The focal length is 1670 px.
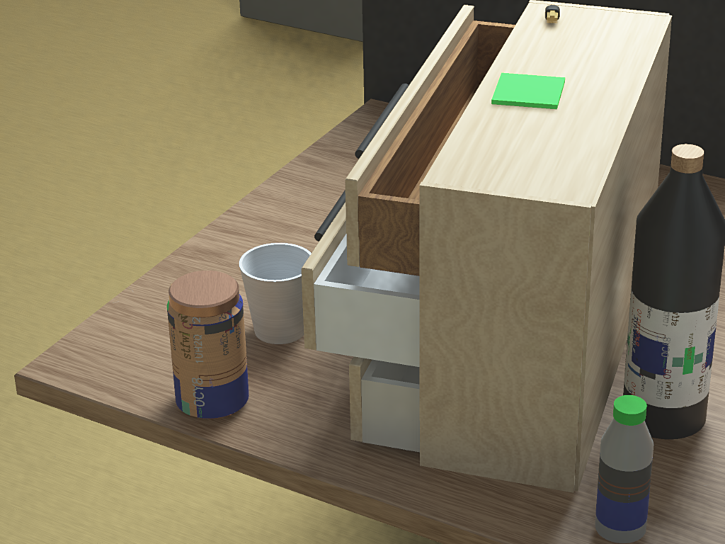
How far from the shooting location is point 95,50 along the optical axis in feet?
13.98

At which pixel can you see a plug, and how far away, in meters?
(552, 13), 1.847 meters

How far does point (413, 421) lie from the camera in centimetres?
169.2

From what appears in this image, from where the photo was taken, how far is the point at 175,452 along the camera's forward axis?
9.218 feet

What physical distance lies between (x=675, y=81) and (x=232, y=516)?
100.5 centimetres

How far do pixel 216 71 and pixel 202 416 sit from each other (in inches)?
97.07

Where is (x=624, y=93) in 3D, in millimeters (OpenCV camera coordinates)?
(265, -180, 1697)

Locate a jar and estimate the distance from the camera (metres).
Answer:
(207, 344), 1.720 metres

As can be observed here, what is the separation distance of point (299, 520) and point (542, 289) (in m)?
1.19

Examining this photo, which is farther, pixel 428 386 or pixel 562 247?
pixel 428 386

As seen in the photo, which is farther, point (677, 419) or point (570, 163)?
point (677, 419)

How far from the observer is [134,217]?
3.51 metres

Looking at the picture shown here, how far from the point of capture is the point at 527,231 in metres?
1.53

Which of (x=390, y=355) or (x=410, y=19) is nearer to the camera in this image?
(x=390, y=355)

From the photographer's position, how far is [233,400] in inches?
69.62

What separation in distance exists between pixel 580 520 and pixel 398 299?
27.7 cm

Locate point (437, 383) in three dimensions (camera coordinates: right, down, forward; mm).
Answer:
(74, 109, 1643)

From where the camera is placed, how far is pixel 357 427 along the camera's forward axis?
1716mm

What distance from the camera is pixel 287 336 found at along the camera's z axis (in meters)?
1.89
